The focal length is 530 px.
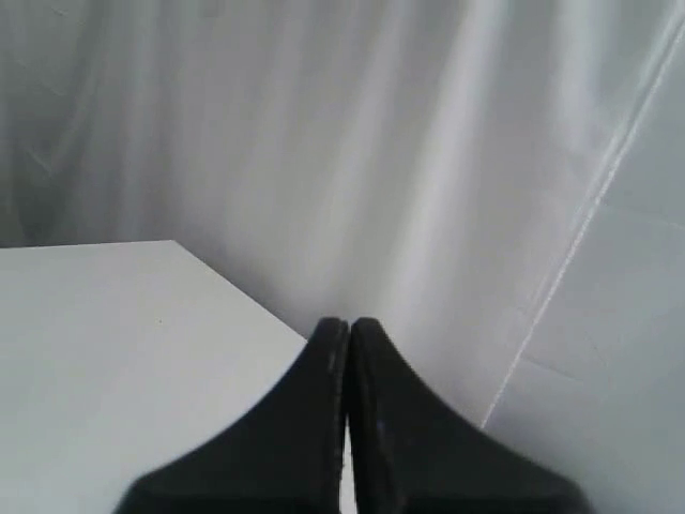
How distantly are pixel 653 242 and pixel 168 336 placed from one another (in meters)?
0.702

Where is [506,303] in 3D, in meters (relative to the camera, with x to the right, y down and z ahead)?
(0.241, 0.100, 0.774)

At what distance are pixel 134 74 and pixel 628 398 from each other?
1235 millimetres

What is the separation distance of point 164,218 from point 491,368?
33.69 inches

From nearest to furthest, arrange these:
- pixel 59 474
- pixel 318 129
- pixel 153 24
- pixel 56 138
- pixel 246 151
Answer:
pixel 59 474 < pixel 318 129 < pixel 246 151 < pixel 153 24 < pixel 56 138

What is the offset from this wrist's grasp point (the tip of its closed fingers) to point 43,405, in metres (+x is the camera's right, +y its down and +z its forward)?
(-0.358, 0.169, 0.516)

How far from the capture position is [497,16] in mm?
723

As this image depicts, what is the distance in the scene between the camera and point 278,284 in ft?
3.486

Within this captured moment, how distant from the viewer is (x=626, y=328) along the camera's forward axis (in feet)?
2.240

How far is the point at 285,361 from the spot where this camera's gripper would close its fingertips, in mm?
773

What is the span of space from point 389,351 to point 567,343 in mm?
710

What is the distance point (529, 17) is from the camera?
0.701 m

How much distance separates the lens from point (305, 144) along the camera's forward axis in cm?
97.0

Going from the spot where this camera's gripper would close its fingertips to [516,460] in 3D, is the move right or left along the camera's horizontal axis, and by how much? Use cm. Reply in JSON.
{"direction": "right", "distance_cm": 1.9}

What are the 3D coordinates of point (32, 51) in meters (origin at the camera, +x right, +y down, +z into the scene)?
(-0.959, -0.569, 1.652)

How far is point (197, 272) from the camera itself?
1.100 meters

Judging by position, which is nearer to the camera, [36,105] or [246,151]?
[246,151]

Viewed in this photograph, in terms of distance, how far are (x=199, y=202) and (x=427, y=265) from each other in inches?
23.13

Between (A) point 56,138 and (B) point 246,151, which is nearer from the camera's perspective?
(B) point 246,151

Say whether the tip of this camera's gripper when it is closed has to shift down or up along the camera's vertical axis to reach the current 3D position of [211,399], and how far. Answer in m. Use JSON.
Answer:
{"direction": "down", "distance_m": 0.192}

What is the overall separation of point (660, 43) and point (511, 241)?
0.300 m

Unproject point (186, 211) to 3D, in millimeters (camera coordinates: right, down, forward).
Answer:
(-361, -56, 1230)

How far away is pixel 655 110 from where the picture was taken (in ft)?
2.087

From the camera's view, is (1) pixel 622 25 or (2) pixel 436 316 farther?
(2) pixel 436 316

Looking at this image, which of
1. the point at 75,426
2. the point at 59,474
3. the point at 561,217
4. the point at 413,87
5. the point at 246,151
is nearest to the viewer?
the point at 59,474

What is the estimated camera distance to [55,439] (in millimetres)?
592

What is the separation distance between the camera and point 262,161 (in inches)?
41.30
